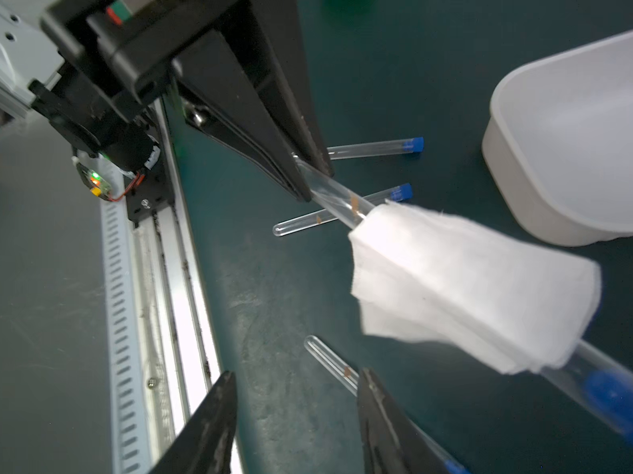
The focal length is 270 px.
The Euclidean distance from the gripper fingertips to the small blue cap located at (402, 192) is 265 millimeters.
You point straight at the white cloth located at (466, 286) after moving 54 millimeters to the right and 36 millimeters up.
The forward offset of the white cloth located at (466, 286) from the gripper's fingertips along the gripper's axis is 7 millimeters.
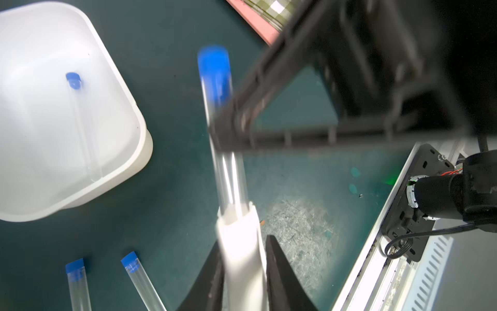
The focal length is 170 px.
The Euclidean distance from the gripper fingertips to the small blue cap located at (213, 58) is 92 millimeters.
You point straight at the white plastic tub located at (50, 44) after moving 291 millimeters to the left and 103 millimeters up.
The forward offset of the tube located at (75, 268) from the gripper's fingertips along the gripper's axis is 66 millimeters.
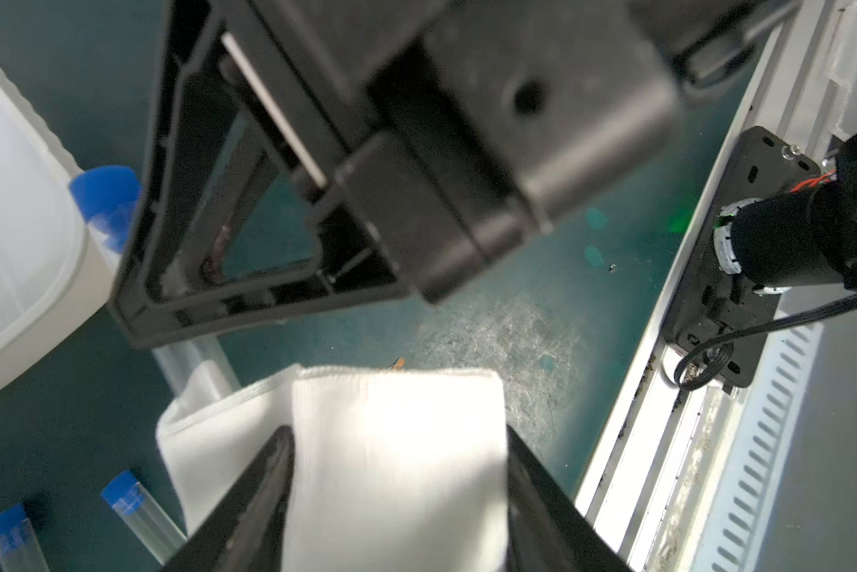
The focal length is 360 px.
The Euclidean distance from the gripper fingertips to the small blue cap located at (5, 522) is 260 millimeters.
